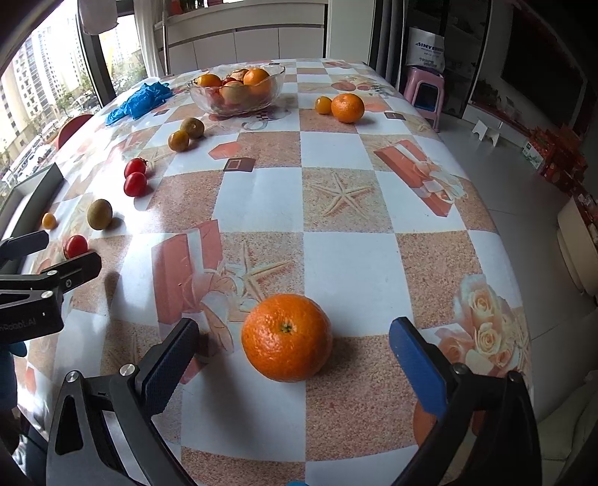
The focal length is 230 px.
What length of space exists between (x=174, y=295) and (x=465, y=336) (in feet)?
0.586

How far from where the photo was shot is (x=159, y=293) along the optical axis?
0.405 ft

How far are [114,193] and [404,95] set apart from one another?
1720 millimetres

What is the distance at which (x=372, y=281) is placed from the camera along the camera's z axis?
0.128 meters

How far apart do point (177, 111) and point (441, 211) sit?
366mm

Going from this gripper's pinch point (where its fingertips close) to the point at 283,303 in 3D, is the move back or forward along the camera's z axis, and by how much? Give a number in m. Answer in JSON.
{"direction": "back", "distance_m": 0.037}

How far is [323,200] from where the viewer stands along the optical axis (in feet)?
0.525

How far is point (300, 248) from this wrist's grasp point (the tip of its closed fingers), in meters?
0.042

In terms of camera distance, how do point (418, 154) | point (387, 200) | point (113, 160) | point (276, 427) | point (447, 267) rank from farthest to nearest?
point (113, 160) > point (418, 154) > point (387, 200) > point (447, 267) > point (276, 427)

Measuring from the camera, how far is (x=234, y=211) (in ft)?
0.512

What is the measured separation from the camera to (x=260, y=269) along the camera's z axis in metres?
0.133

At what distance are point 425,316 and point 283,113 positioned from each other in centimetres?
25.8

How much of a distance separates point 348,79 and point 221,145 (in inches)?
11.77

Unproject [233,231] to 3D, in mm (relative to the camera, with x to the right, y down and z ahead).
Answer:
(-40, -16, 147)

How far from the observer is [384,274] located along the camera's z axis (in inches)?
5.09

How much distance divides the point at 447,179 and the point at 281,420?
0.225 m

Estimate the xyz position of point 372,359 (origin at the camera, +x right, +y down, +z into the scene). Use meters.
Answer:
(0.040, 0.053, 0.105)

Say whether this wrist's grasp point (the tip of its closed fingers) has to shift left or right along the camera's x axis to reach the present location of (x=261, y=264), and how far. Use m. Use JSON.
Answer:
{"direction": "left", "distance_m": 0.020}

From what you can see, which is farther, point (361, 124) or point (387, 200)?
point (361, 124)

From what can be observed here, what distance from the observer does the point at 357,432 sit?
8.4cm

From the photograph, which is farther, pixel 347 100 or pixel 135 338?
pixel 347 100

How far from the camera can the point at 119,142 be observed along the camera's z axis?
9.34 inches

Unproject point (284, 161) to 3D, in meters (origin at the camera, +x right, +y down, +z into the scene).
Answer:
(-0.008, -0.080, 0.185)

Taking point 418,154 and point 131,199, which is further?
point 418,154

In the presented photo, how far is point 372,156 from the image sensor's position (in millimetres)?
189

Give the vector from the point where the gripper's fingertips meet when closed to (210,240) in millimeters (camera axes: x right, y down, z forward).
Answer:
(-56, -46, 15)

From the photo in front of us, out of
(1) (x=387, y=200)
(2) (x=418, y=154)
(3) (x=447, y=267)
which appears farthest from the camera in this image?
(2) (x=418, y=154)
